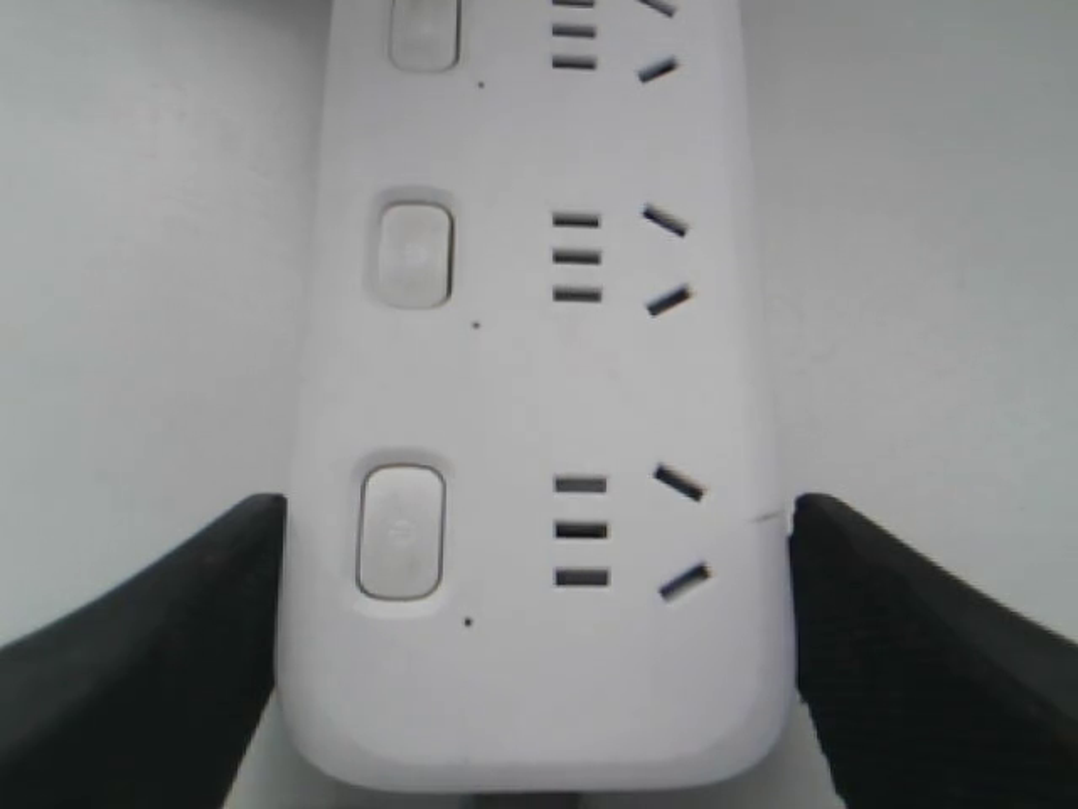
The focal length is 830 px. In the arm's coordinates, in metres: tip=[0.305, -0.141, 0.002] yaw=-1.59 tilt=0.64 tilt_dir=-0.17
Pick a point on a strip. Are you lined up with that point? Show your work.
Strip: at (539, 388)
Going straight down, the gripper lands at: (547, 588)
Error right in the picture ≈ -0.003 m
Error up in the picture ≈ 0.028 m
Picture right, in the arm's axes = (cos(yaw), sin(yaw)) = (cos(-1.59), sin(-1.59)) = (-0.019, -1.000)
Picture up, in the arm's axes = (-sin(yaw), cos(yaw)) = (1.000, -0.019)
Move = error right · picture right + error up · picture up = -0.003 · (-0.019, -1.000) + 0.028 · (1.000, -0.019) = (0.028, 0.002) m
New position = tip + move = (0.305, -0.141) + (0.028, 0.002) = (0.333, -0.139) m
Length of the move = √(0.028² + 0.002²) = 0.028 m
Lined up (within 0.02 m)? 0.028 ≥ 0.02, so no
